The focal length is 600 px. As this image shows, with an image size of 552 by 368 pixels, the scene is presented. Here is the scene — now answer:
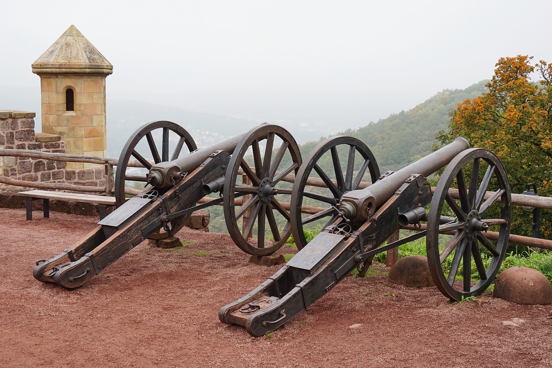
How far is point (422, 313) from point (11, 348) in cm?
259

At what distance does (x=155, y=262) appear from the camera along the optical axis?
18.0 ft

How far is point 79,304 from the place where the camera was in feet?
13.9

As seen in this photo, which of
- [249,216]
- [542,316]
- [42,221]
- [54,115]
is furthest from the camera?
[54,115]

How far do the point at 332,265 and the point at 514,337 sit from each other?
3.88 feet

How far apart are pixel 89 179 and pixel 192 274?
22.5ft

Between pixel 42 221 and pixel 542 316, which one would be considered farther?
pixel 42 221

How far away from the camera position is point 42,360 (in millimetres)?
3273

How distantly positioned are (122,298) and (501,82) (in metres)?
12.4

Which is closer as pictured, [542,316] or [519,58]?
[542,316]

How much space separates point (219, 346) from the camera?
137 inches

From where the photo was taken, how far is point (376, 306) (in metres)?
4.26

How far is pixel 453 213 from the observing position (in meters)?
14.6

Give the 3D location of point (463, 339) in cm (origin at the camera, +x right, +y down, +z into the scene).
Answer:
(112, 93, 360)

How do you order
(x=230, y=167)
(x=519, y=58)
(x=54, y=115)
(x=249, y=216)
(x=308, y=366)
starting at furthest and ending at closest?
1. (x=519, y=58)
2. (x=54, y=115)
3. (x=249, y=216)
4. (x=230, y=167)
5. (x=308, y=366)

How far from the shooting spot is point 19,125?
9828 mm

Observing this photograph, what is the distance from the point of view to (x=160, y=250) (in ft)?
19.6

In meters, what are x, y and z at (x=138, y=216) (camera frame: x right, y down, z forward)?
(-1.11, 0.26, 4.84)

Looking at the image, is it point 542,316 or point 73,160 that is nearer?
point 542,316

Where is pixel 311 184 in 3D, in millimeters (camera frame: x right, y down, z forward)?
(354, 6, 5965)

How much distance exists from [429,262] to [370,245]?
431 millimetres

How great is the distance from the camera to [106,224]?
4.76 m

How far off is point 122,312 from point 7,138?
6.67 metres
